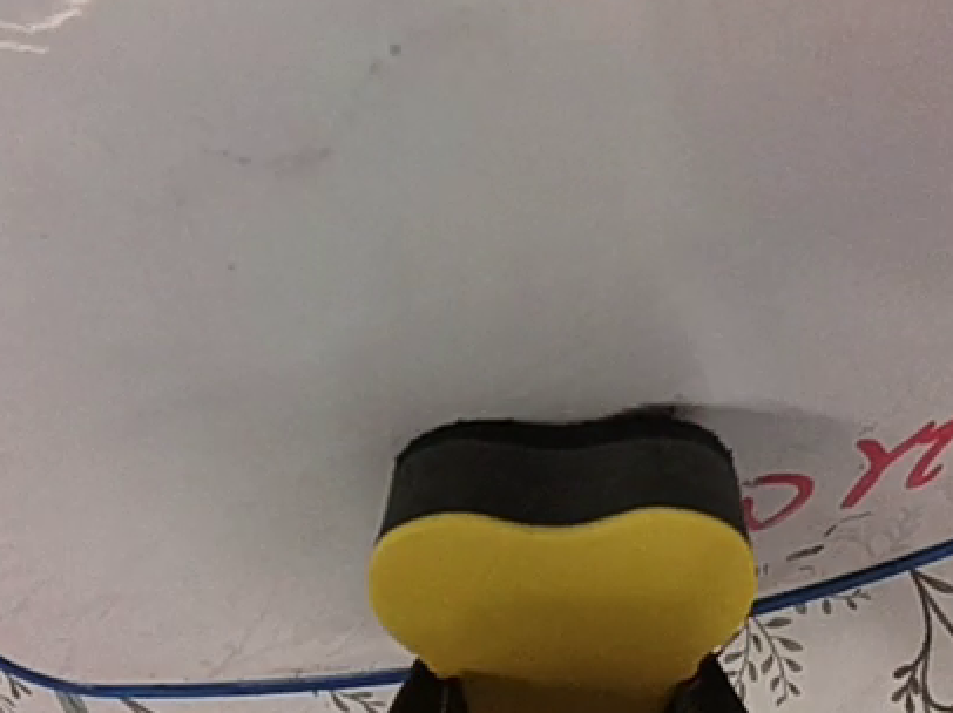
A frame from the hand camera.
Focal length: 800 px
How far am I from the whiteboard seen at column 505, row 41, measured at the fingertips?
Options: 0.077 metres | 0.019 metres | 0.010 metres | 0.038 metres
0.077 metres
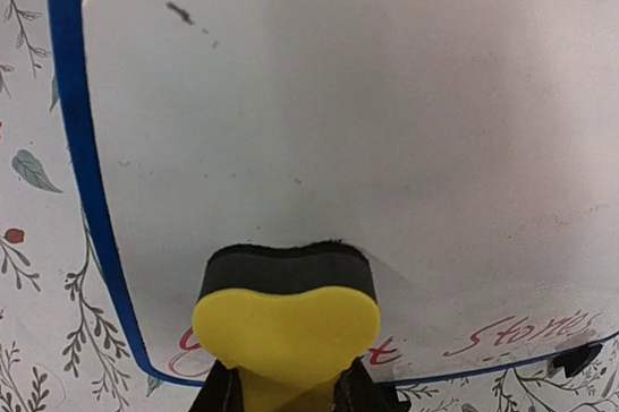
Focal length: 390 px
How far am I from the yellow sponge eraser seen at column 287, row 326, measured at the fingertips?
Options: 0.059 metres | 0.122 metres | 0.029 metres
0.029 metres
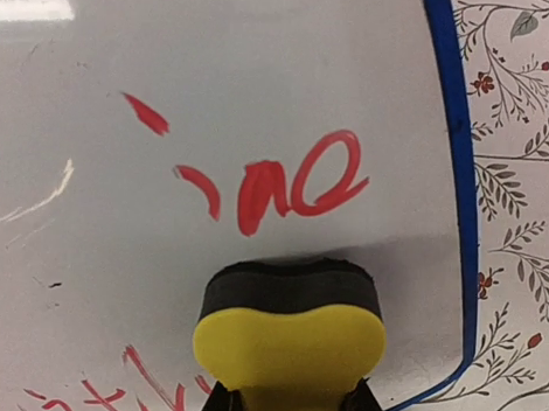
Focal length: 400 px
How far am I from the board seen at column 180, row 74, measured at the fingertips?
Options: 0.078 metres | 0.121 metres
0.078 metres
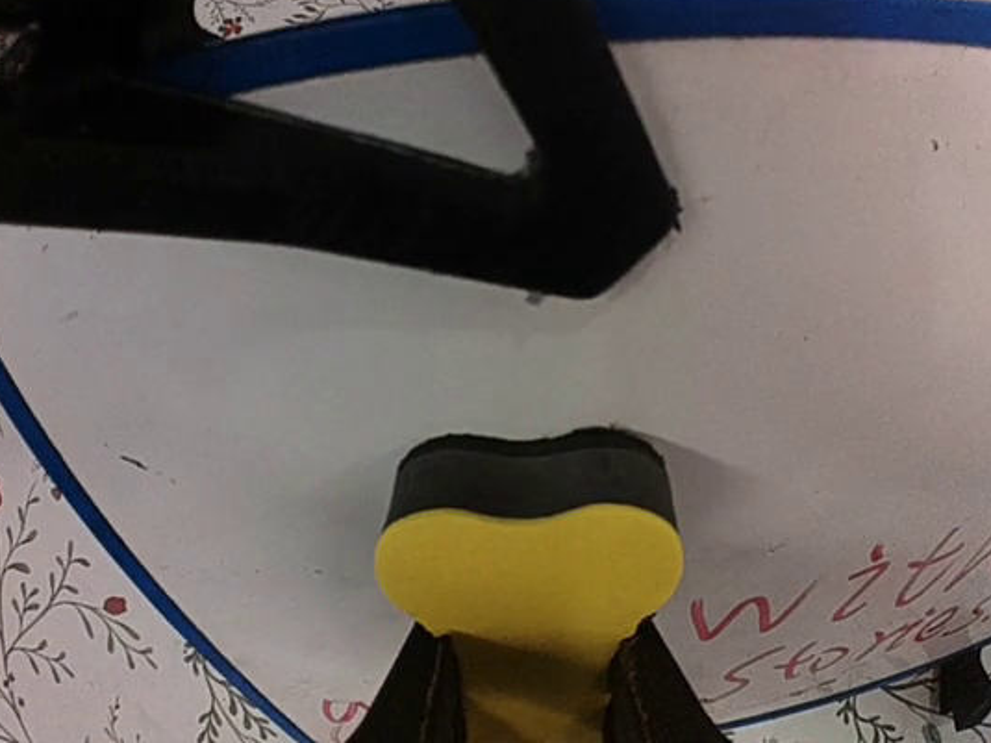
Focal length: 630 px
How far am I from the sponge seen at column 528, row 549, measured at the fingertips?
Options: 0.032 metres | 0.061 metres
0.032 metres
